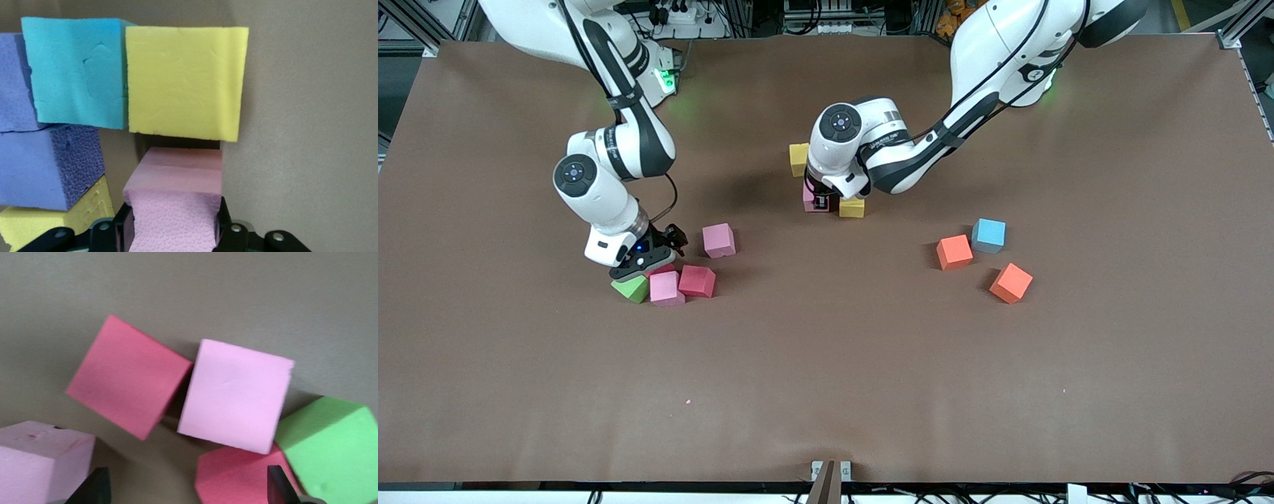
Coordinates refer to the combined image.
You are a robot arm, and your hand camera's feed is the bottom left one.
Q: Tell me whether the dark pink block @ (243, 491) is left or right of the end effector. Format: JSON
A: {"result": "right"}
